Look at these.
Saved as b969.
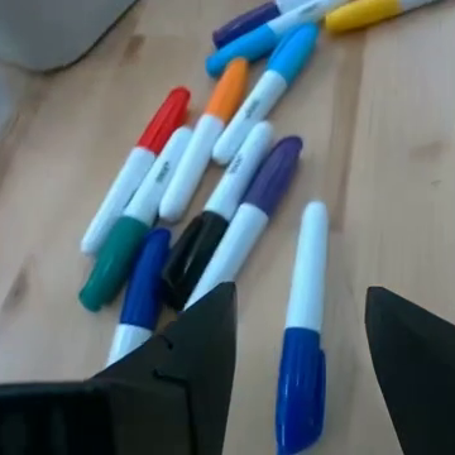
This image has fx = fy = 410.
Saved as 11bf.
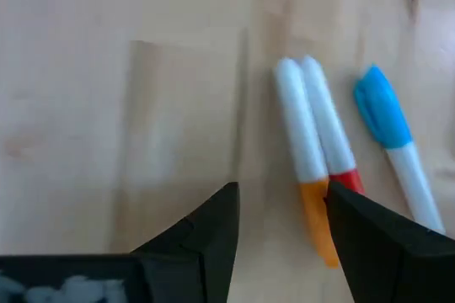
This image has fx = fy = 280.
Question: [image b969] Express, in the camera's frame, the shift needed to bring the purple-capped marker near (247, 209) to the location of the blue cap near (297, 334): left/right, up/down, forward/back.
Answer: 1.8 cm to the right / 4.2 cm down / 2.4 cm back

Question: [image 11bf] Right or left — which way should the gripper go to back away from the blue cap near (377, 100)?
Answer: left

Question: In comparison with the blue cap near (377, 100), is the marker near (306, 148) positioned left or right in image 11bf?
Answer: left

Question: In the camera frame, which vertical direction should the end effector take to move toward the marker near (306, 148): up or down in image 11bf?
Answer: up

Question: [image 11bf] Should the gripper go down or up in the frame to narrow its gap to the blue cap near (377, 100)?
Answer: up

